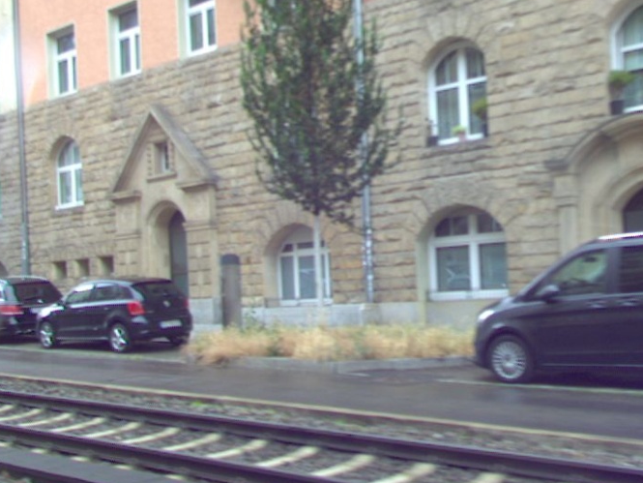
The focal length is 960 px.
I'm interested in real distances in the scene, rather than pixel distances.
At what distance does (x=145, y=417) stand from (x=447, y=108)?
11517 millimetres

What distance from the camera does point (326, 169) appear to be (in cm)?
1608

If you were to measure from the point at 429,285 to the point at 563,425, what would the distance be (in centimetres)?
1118

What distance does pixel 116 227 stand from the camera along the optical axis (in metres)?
26.5

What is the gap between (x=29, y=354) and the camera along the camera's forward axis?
20.6 meters

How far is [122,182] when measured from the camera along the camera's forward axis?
26278mm

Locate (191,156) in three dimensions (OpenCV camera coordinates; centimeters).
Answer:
(-321, -205, 2428)

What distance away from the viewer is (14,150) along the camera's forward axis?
30602 mm

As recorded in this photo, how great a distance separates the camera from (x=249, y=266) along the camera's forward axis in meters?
23.1

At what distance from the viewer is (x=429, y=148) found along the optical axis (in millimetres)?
19766

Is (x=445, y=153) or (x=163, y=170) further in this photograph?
(x=163, y=170)

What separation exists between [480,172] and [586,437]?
36.8 feet

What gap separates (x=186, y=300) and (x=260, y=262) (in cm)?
327

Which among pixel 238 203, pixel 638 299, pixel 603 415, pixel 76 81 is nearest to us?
pixel 603 415

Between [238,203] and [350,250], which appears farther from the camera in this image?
[238,203]

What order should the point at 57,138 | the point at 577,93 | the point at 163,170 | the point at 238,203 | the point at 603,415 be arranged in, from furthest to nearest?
the point at 57,138, the point at 163,170, the point at 238,203, the point at 577,93, the point at 603,415

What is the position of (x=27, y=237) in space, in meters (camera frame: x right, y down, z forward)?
(-9.00, -0.08, 30.08)

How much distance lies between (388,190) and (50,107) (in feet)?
43.8

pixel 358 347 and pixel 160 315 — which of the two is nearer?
pixel 358 347

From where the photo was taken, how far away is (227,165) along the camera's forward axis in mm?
23672

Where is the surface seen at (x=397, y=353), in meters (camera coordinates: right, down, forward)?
(1.20, 1.70, 14.96)

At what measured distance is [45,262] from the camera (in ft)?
96.2

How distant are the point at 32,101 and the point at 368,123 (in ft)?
53.4
